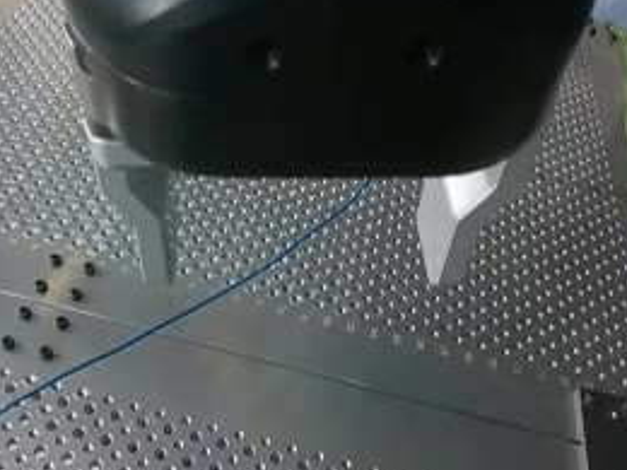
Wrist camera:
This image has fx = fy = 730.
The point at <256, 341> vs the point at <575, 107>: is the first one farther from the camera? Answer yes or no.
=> No
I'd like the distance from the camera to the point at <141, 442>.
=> 20.1 inches
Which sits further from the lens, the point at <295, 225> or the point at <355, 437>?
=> The point at <295, 225>
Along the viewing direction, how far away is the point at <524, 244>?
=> 28.9 inches
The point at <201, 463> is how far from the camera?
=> 20.0 inches
